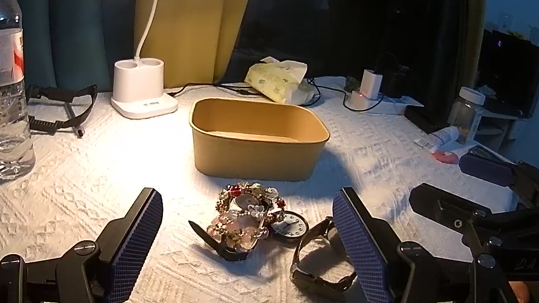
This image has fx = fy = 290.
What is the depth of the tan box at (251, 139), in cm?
31.7
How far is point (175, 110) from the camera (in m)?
0.466
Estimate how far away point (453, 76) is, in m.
0.896
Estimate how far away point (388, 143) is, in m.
0.451
